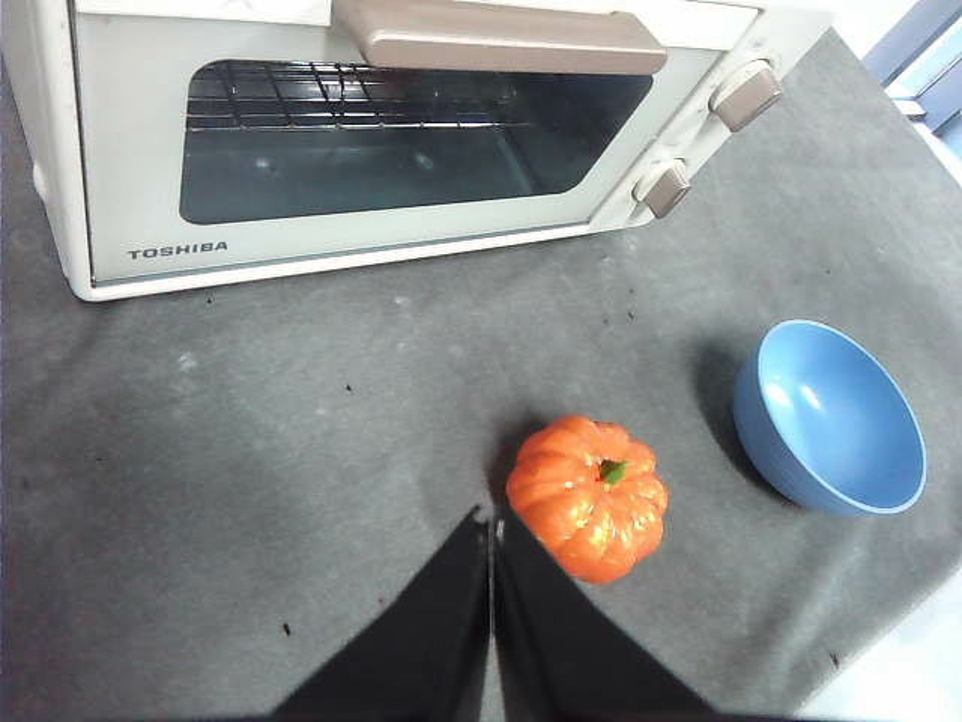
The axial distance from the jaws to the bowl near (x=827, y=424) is 338 mm.
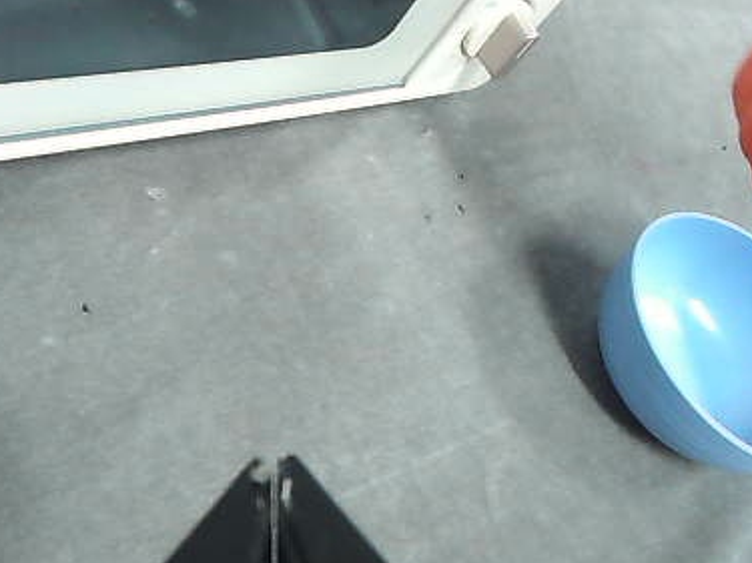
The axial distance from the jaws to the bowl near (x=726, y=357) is 334 mm.
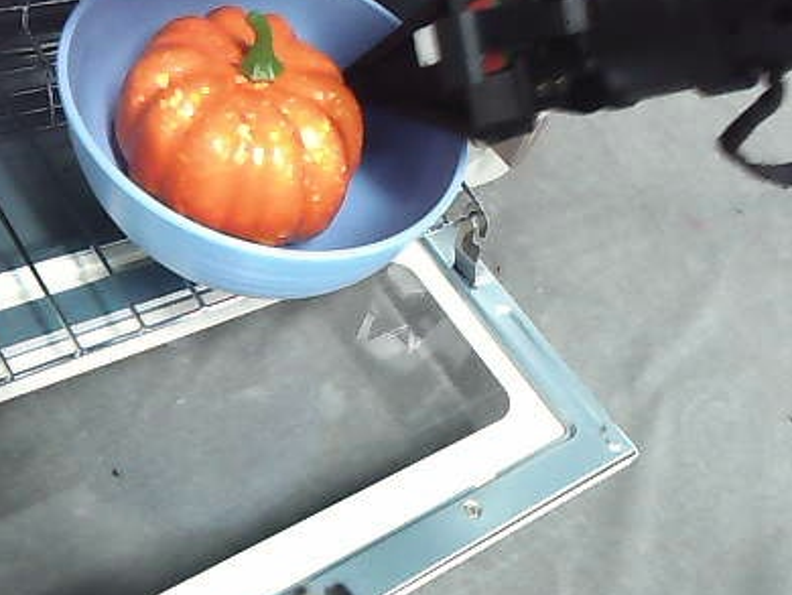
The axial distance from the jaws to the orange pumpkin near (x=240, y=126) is 196 mm.
